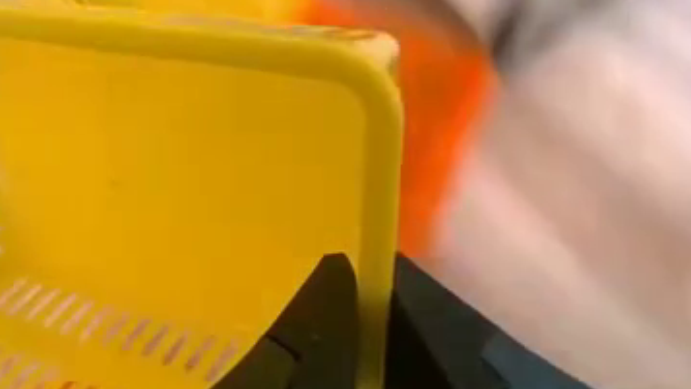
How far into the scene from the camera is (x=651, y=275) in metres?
0.36

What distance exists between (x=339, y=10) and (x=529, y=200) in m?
0.17

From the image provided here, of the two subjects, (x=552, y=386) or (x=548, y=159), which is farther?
(x=548, y=159)

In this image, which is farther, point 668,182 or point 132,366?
point 668,182

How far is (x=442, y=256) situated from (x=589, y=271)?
0.08m

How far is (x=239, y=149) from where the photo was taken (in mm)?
156

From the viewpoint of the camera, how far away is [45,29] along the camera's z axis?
0.10 m

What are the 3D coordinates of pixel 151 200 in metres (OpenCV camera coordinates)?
(-0.054, 0.002, 0.170)

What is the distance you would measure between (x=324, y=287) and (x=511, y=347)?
0.03m

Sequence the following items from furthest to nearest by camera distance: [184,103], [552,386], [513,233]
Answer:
[513,233]
[184,103]
[552,386]

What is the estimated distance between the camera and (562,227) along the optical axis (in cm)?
37.1

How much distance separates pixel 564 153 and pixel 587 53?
6.9 centimetres

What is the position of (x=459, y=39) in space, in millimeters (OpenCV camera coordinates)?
(71, -98, 398)

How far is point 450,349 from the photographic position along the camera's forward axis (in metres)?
0.07

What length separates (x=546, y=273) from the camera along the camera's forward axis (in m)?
0.36

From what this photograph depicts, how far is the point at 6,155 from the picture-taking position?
0.577 feet

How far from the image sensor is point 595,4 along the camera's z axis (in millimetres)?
405

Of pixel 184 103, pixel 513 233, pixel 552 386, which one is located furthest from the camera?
pixel 513 233

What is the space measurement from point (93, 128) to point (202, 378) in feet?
0.24

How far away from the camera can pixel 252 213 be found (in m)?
0.16

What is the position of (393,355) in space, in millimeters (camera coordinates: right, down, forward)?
(6, 21, 85)

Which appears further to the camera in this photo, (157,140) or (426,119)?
(426,119)

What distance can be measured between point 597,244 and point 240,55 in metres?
0.33
